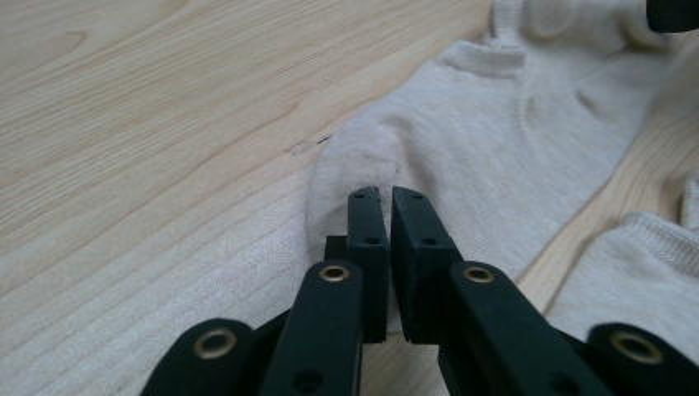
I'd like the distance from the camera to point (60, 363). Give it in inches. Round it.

approximately 4 inches

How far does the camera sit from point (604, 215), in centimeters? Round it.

approximately 13 centimeters

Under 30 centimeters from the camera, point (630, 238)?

yes

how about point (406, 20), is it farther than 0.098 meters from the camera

yes

